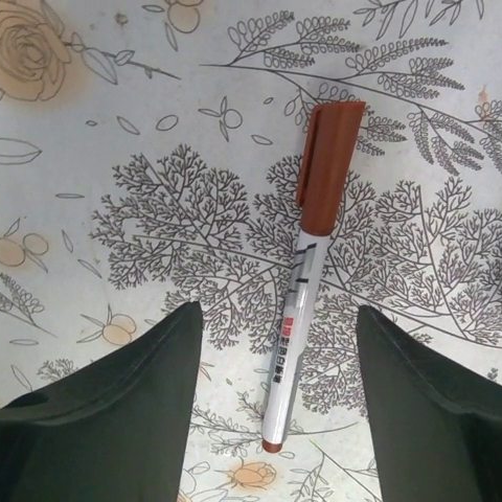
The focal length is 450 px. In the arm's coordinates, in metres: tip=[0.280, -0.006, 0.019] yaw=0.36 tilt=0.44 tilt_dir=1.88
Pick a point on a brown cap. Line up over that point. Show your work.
Brown cap: at (329, 173)
Spot straight below the gripper: (280, 299)
Offset right in the image ≈ 0.015 m
Offset up in the image ≈ 0.046 m
Image right, in the arm's axes = (cos(yaw), sin(yaw)) = (cos(0.36), sin(0.36)) = (0.936, 0.352)
Image up, in the arm's axes = (-sin(yaw), cos(yaw)) = (-0.352, 0.936)
Move = offset right × image right + offset up × image up = 0.015 × (0.936, 0.352) + 0.046 × (-0.352, 0.936) = (-0.002, 0.048) m
Goal = tip + move = (0.280, -0.006) + (-0.002, 0.048) = (0.278, 0.042) m
Distance to move = √((-0.002)² + 0.048²) = 0.048 m
Lined up already (within 0.02 m)? 0.048 ≥ 0.02, so no
